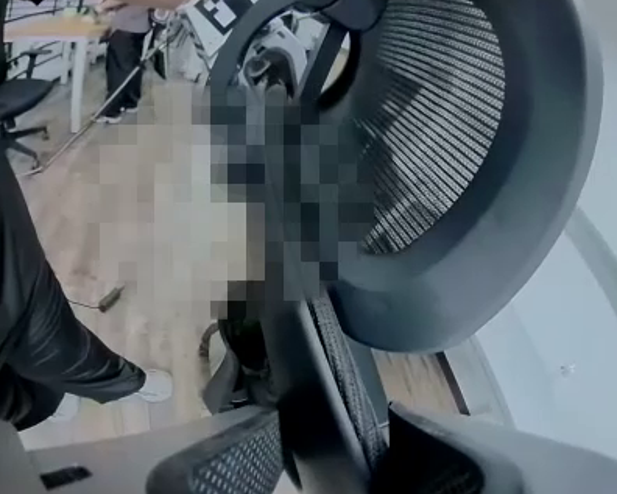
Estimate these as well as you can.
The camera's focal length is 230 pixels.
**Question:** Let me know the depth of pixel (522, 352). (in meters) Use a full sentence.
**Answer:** In this image, the depth of pixel (522, 352) is roughly 1.057 m.

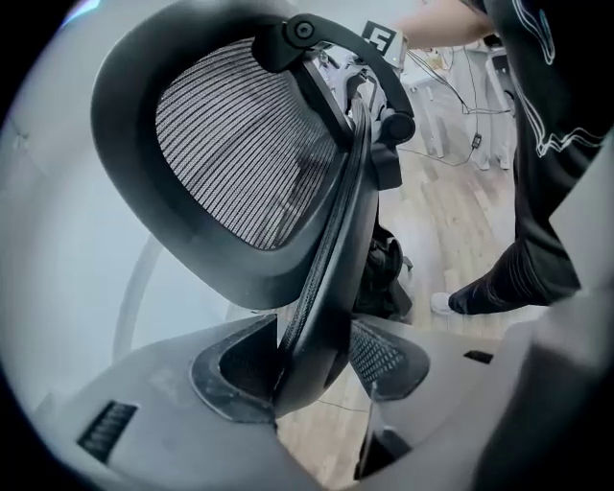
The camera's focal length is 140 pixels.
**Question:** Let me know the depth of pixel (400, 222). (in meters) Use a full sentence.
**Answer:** In this image, the depth of pixel (400, 222) is roughly 1.050 m.

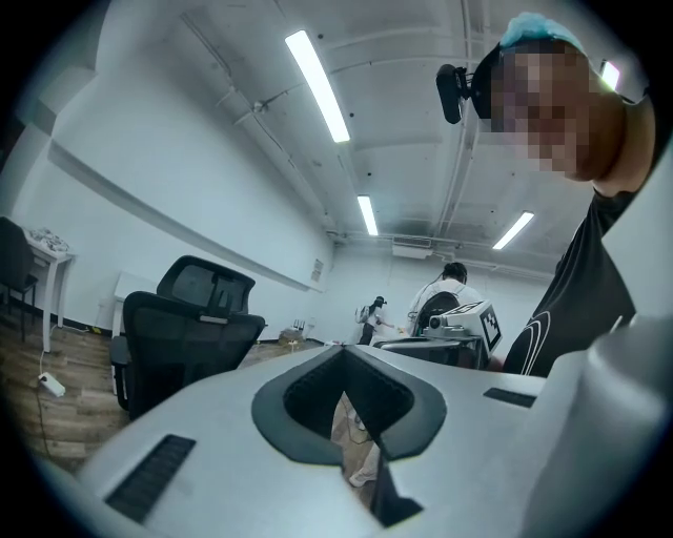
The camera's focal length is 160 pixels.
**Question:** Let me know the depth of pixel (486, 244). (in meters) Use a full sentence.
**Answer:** In this image, the depth of pixel (486, 244) is roughly 2.542 m.

